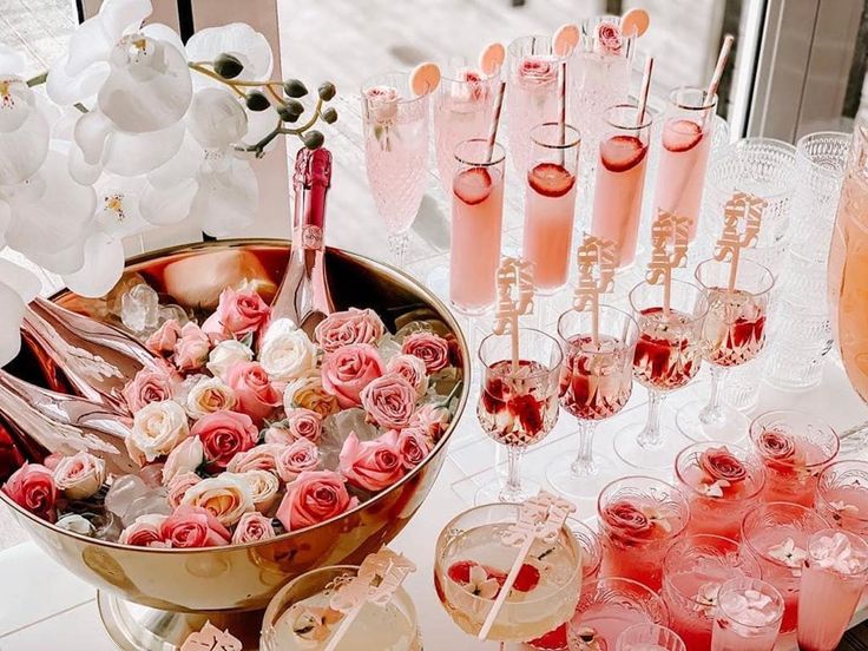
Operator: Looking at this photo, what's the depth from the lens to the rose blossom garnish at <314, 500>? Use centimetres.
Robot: About 135.0 cm.
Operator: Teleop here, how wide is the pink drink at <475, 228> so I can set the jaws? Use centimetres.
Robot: About 4.7 cm.
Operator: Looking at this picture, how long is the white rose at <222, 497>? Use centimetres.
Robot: About 5.2 cm.
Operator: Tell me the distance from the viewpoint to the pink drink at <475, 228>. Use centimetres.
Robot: About 169.5 cm.
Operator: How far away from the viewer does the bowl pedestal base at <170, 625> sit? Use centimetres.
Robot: About 146.8 cm.
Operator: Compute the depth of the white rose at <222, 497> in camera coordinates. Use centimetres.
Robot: About 135.9 cm.
